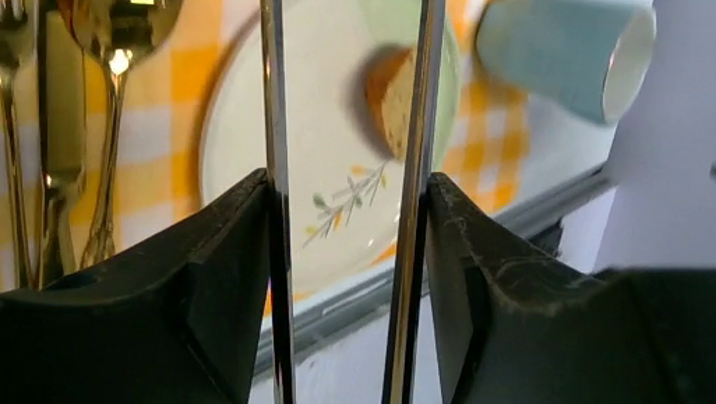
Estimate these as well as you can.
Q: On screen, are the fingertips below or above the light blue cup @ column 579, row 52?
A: below
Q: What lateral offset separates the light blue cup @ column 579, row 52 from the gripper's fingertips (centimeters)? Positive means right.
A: +14.3
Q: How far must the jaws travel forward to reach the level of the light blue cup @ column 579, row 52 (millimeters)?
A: 183
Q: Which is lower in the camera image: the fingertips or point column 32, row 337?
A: point column 32, row 337
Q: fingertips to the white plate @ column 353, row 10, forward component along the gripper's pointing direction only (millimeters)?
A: 166
